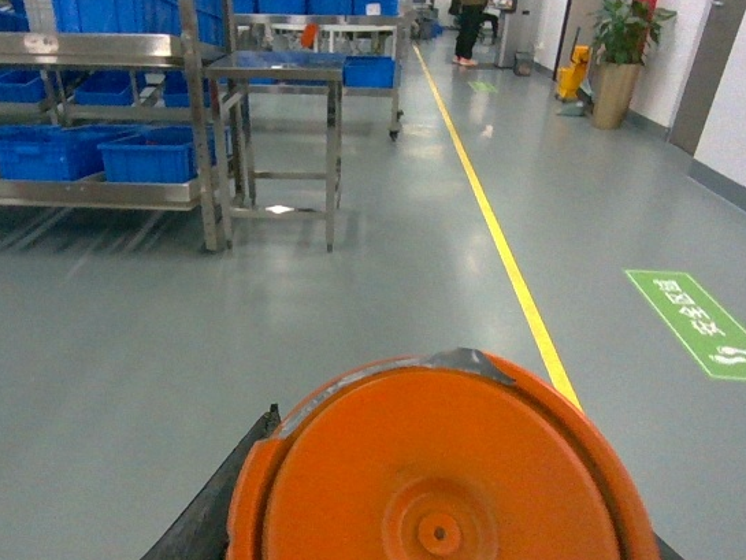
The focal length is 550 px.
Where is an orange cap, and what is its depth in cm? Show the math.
Location: (445, 505)
Edges: (234, 485), (634, 485)
Apparent size = 634 - 234 = 400 px
Real size ≈ 5.1 cm
Depth = focal length * real size / apparent size = 550 * 5.1 / 400 = 7.0 cm
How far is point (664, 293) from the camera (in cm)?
220.9
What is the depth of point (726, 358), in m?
1.83
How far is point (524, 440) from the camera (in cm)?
6.4
